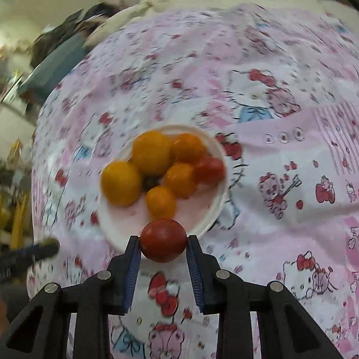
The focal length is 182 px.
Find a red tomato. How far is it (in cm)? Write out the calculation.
Position in the image: (163, 240)
Endpoints: (139, 245), (187, 237)
Size in the image = √((187 - 139)² + (245 - 237)²) = 49 px
True size ≈ 3.1 cm
Depth = focal length · true size / size in the image = 182 · 3.1 / 49 = 11.5 cm
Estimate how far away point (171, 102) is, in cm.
29.7
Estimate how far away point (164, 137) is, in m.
0.239
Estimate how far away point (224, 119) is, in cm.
23.8
